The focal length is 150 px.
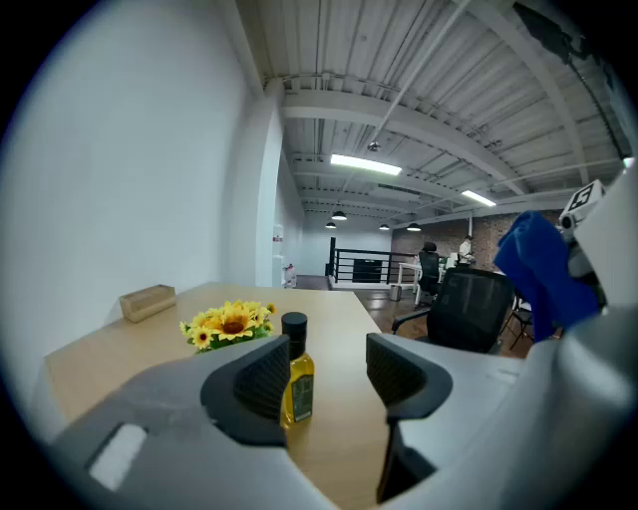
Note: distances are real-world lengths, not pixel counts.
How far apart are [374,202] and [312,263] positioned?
2785 millimetres

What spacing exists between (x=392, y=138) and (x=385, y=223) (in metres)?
3.017

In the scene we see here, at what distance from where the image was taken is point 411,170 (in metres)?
2.891

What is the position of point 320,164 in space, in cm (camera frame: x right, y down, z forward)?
(-2.8, -215.7, 317.2)

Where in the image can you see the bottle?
(297, 376)

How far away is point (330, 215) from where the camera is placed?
4678 millimetres

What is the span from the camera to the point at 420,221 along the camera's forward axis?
4.747 m

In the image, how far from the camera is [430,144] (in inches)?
74.10

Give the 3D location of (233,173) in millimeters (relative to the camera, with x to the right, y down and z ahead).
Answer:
(-760, -728, 1099)

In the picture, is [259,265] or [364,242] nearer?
[259,265]

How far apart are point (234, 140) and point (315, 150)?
84.00 inches

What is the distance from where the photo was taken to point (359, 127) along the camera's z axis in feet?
6.217

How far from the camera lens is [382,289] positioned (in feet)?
11.829

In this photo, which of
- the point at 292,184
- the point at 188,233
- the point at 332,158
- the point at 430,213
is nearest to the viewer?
the point at 188,233

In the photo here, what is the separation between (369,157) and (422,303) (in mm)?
3134

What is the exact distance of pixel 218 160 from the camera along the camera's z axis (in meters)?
0.866

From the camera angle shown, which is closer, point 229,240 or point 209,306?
point 209,306

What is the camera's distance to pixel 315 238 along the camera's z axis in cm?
474.9
